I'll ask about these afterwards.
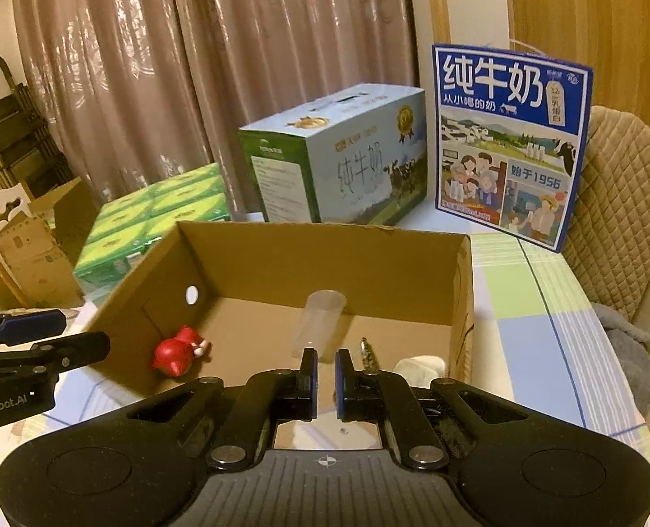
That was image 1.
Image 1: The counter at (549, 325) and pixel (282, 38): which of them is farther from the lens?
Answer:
Pixel (282, 38)
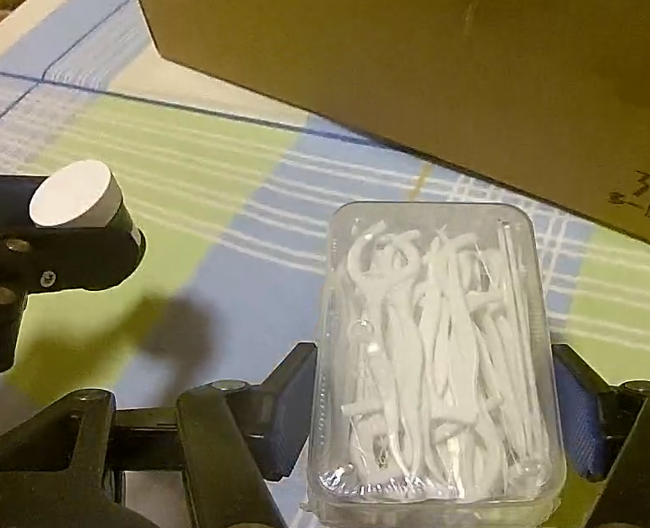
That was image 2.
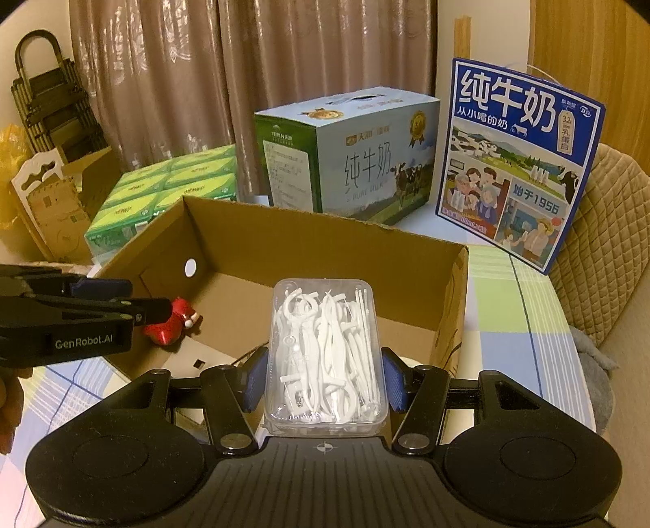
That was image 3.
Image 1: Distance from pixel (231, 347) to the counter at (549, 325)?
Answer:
38.9 centimeters
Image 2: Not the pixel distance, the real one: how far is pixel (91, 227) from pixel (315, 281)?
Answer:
9.2 centimeters
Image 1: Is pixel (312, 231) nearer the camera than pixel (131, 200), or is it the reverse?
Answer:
Pixel (312, 231)
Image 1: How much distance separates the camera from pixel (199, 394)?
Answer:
7.7 centimeters
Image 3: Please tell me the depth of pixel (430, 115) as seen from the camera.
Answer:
40.6 centimeters
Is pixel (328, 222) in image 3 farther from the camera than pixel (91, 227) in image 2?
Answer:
Yes
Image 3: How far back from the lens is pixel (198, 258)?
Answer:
40.4 centimeters
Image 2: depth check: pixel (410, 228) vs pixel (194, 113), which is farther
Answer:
Pixel (194, 113)
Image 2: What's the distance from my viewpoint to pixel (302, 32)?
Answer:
26.4 centimeters
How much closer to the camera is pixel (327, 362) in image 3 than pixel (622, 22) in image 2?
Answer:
3.6 centimeters
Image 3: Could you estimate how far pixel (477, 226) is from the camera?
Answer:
45.1 centimeters
